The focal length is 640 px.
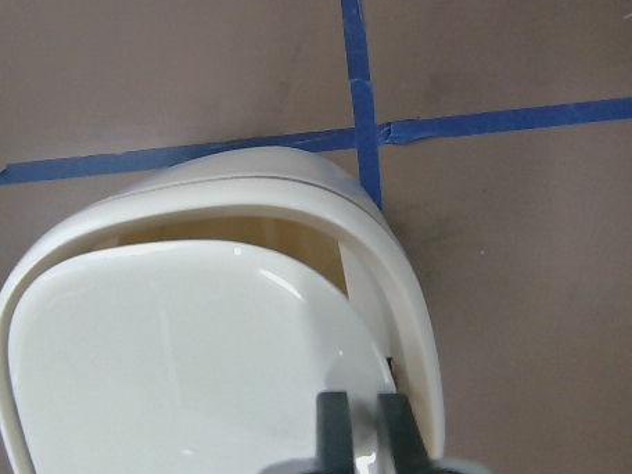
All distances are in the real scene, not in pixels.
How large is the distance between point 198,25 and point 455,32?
0.384 feet

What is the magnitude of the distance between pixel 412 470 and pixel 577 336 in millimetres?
226

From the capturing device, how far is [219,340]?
169mm

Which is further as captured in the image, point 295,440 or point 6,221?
point 6,221

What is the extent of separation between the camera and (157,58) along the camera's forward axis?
29.2cm

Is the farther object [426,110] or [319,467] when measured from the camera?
[426,110]

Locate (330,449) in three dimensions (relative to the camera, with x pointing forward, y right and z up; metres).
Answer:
(0.131, 0.003, -0.043)

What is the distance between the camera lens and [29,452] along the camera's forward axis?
19.1 centimetres

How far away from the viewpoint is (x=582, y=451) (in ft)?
1.128

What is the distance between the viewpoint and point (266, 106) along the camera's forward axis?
29.7cm

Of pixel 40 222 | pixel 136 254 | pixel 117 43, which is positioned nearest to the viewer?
pixel 136 254

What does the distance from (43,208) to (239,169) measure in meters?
0.135

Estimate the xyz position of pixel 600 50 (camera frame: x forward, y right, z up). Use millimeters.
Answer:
(288, 131, 86)

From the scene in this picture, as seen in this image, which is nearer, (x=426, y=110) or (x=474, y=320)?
(x=426, y=110)

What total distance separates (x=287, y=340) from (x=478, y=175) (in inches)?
6.76

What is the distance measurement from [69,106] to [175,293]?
0.563 ft

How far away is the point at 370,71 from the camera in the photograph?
0.958ft

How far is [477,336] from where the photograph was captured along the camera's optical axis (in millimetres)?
327

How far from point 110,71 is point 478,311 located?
0.213 meters

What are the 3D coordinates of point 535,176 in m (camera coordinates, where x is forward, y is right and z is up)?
(0.304, 0.105, 0.029)

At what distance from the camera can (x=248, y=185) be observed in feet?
0.579

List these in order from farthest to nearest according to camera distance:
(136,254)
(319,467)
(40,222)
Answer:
1. (40,222)
2. (136,254)
3. (319,467)

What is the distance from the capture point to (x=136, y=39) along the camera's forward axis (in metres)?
0.290
